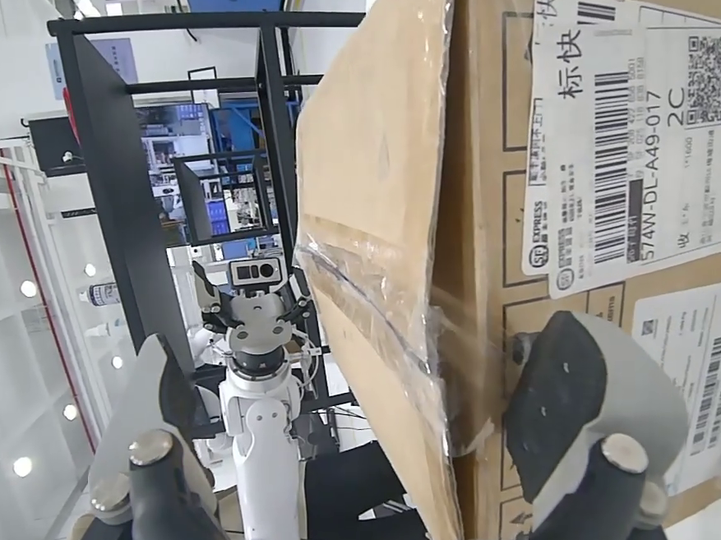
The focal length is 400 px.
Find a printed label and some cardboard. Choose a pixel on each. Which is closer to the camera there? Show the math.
Printed label: pixel (713, 338), depth: about 15.3 cm
Cardboard: pixel (413, 130), depth: about 11.2 cm
Depths: 11.2 < 15.3
Closer to the camera: cardboard
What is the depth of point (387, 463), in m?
0.896
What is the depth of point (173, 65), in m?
2.982
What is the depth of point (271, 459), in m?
0.507
